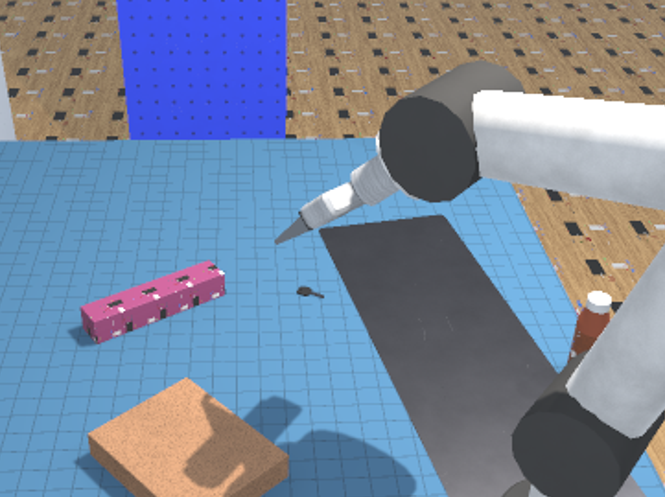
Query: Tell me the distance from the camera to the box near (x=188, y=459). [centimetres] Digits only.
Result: 102.0
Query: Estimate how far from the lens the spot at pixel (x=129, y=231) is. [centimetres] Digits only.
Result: 148.2
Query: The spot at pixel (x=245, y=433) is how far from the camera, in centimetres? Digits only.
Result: 105.7
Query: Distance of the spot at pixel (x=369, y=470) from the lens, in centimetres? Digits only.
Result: 106.4
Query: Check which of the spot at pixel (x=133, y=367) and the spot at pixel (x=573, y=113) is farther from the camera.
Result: spot at pixel (x=133, y=367)
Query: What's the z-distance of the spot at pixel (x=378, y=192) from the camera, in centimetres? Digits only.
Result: 95.3
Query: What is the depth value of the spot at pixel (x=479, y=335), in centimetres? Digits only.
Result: 128.3
